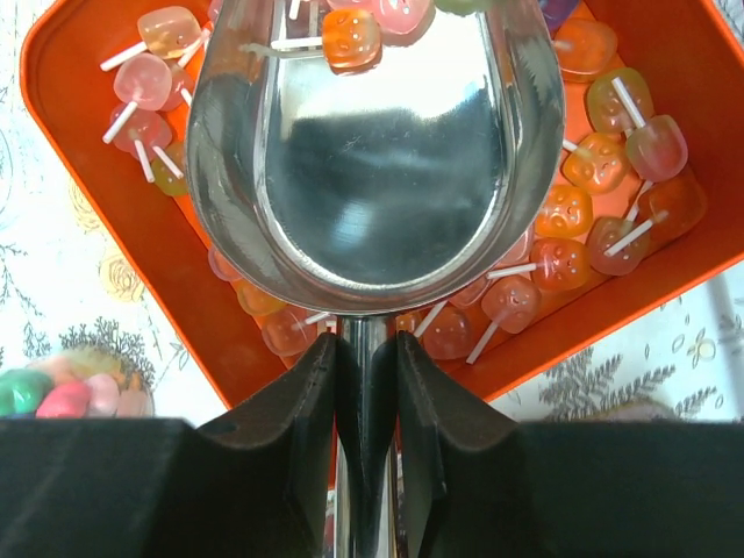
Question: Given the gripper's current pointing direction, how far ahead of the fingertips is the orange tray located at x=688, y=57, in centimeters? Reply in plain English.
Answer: 6 cm.

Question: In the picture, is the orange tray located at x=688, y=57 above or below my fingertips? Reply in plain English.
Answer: In the picture, the orange tray located at x=688, y=57 is above the fingertips.

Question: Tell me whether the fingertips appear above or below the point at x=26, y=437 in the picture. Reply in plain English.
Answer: In the picture, the fingertips are above the point at x=26, y=437.

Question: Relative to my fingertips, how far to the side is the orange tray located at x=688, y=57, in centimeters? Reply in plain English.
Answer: It's 10 cm to the right.

